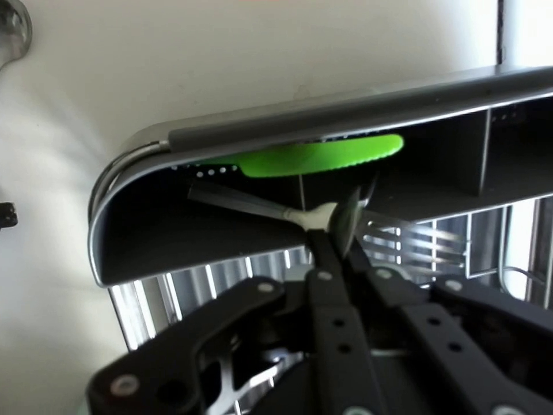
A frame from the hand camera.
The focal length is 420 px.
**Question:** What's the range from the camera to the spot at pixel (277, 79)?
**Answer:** Depth: 331 mm.

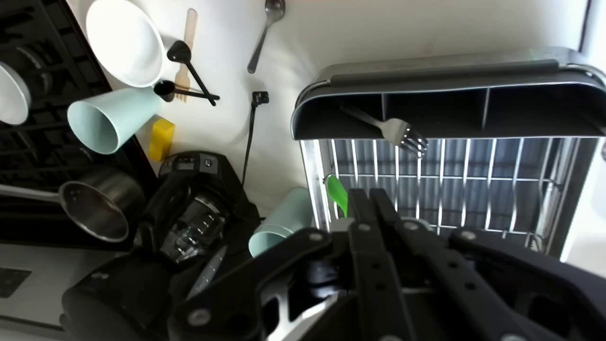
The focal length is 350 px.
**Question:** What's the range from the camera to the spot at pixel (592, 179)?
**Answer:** Depth: 367 mm.

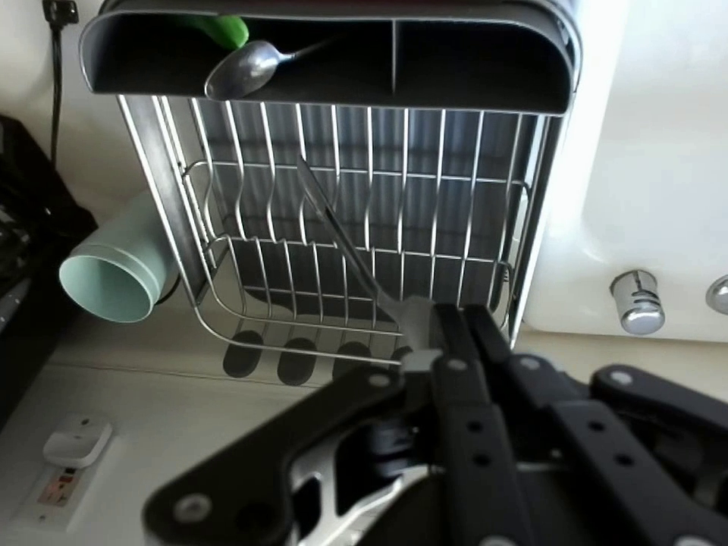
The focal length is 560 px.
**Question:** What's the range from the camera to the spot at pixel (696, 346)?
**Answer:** Depth: 655 mm.

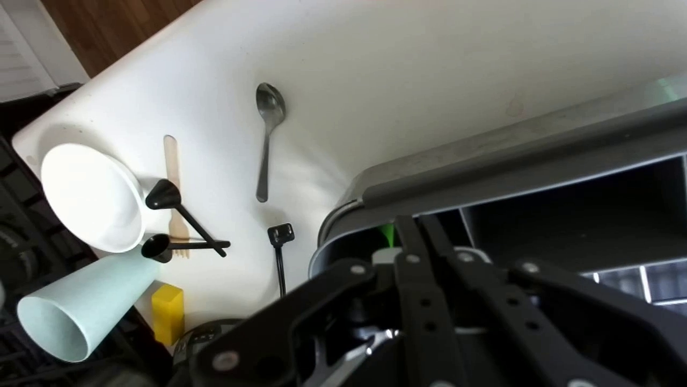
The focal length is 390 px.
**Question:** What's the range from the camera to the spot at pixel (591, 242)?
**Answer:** Depth: 204 mm.

